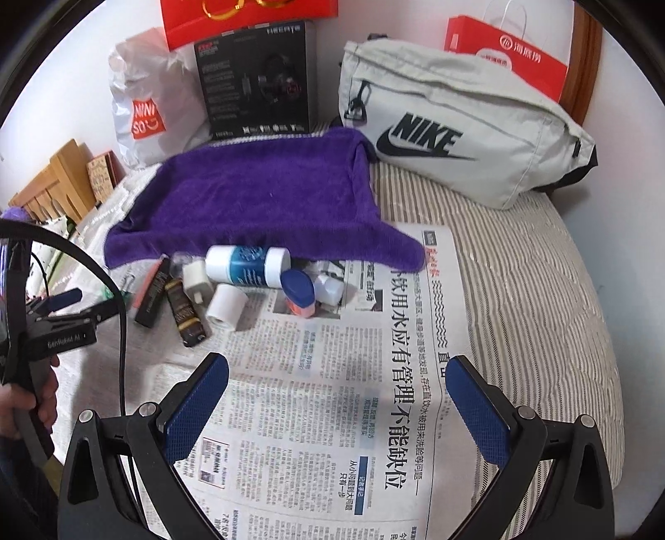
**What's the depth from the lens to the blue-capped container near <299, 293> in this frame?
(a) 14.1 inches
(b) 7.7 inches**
(b)

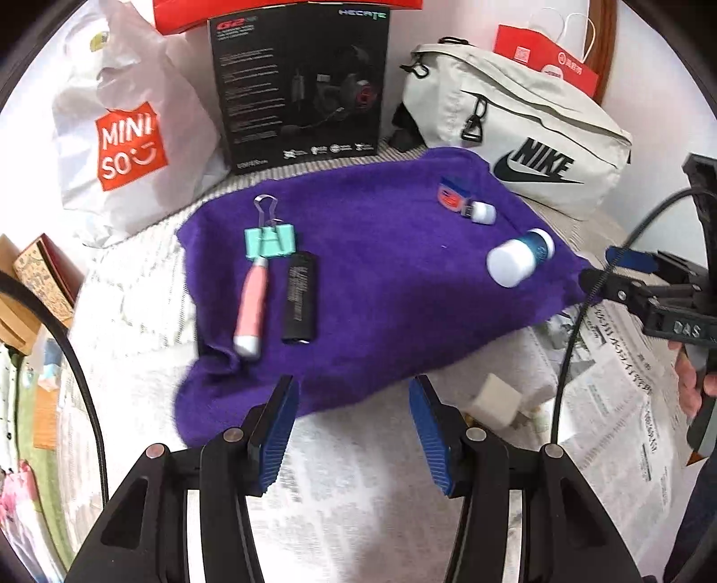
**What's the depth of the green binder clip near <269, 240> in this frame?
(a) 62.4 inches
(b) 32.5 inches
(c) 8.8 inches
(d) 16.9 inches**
(c)

